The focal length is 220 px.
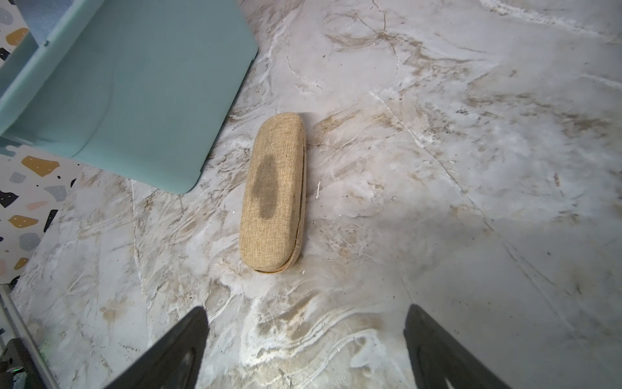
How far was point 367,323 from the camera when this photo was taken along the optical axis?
0.167 metres

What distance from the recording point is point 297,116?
0.237m

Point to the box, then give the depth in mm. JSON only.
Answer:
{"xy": [134, 84], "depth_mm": 221}

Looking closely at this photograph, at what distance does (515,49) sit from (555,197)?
5.09 inches

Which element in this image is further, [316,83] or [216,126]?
[216,126]

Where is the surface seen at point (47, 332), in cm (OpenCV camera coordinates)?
(-40.6, 20.4, 34.1)

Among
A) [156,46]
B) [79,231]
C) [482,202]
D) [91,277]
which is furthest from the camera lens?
[79,231]

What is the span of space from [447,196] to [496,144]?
0.177 ft

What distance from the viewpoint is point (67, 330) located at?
0.321 meters

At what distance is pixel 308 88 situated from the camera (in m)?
0.284

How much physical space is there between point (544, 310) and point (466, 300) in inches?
1.51

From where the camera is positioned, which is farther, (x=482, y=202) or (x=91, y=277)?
(x=91, y=277)

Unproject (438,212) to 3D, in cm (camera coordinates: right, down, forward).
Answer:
(10.5, 1.4, 17.3)

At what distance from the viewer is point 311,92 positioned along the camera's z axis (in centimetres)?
27.9

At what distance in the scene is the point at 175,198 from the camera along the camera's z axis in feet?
1.052

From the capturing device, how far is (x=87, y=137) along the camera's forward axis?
0.660 ft

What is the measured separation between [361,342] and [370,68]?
257 mm

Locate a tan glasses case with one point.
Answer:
(275, 195)

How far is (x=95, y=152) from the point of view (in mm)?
211
